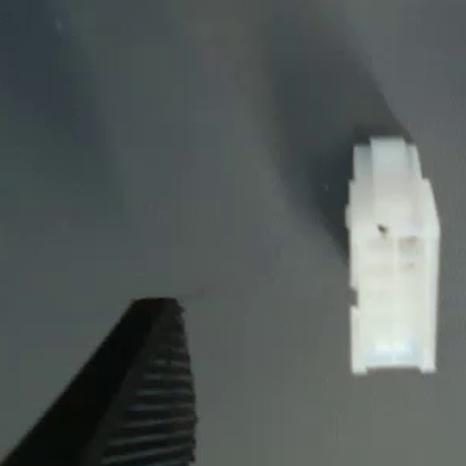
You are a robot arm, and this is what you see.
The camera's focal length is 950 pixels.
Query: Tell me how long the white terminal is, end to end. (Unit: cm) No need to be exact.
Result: 3
